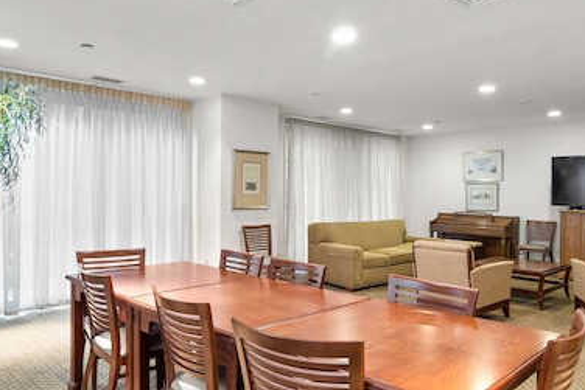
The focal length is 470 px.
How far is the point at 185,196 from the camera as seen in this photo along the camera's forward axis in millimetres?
6195

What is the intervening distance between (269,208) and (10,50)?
3450 mm

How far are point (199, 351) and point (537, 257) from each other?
7440mm

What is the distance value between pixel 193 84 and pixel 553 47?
3.55 meters

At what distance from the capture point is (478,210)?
8504mm

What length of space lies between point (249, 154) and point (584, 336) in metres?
4.97

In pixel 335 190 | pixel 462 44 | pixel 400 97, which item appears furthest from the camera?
pixel 335 190

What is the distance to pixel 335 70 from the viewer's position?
4587 millimetres

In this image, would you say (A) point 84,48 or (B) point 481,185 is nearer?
(A) point 84,48

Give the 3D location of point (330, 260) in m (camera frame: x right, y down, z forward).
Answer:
(0.55, 0.93, 6.67)

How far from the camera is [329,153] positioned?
26.3 feet

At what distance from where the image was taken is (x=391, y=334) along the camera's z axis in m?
1.93

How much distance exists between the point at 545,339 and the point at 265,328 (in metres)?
1.16

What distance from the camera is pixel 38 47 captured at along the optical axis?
400cm

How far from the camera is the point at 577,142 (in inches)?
290

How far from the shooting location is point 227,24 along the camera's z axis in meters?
3.36

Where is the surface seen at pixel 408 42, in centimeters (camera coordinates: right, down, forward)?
(91, -120, 369)

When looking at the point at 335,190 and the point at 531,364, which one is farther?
the point at 335,190

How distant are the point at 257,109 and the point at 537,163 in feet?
16.0

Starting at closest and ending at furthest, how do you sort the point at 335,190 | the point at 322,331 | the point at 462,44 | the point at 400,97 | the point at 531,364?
the point at 531,364 < the point at 322,331 < the point at 462,44 < the point at 400,97 < the point at 335,190

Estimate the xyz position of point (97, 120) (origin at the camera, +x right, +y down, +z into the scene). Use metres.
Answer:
(-2.22, -0.85, 5.47)

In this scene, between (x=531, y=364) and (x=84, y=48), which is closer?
(x=531, y=364)

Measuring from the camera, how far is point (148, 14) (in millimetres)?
3227
